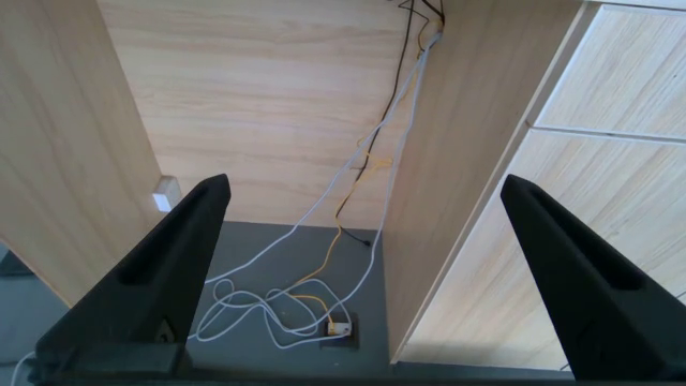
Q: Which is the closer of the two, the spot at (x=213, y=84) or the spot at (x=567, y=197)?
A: The spot at (x=567, y=197)
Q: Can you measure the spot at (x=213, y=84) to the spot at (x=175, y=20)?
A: 157mm
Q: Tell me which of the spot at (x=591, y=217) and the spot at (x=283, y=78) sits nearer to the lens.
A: The spot at (x=591, y=217)
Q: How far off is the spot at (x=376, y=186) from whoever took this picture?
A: 1120mm
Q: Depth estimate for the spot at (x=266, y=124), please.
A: 978mm
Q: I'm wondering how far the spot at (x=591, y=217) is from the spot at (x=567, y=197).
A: 57mm
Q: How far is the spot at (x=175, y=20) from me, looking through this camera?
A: 789mm
